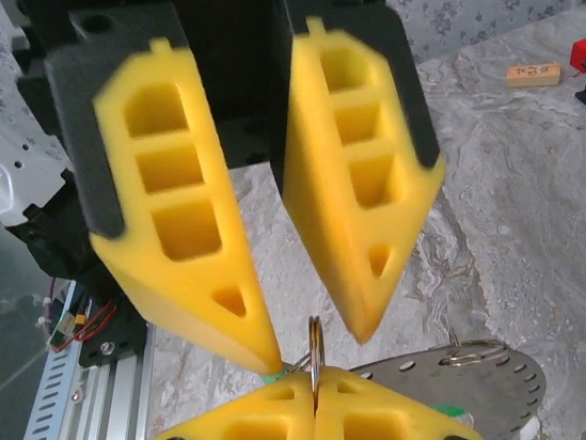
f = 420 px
Looking through the camera, the spot at 341,127 is about 3.5 inches away.
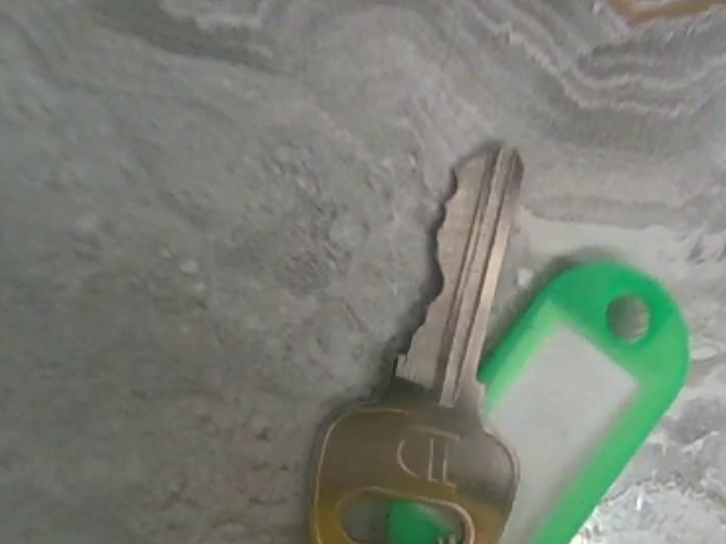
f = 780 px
Looking through the camera, the spot at 80,329 is about 3.3 inches away.
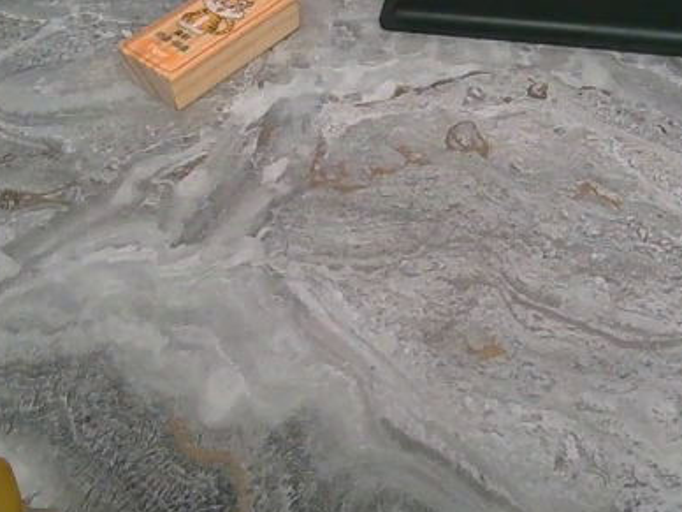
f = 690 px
Looking through the camera, the spot at 322,134 is about 8.8 inches away.
